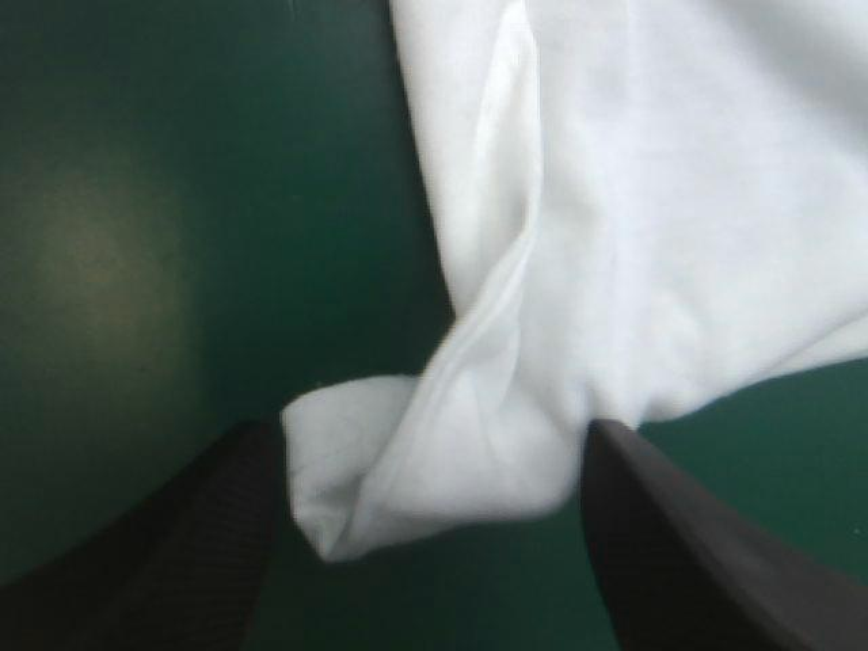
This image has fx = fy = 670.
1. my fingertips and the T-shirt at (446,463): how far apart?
The T-shirt at (446,463) is 0.5 centimetres away.
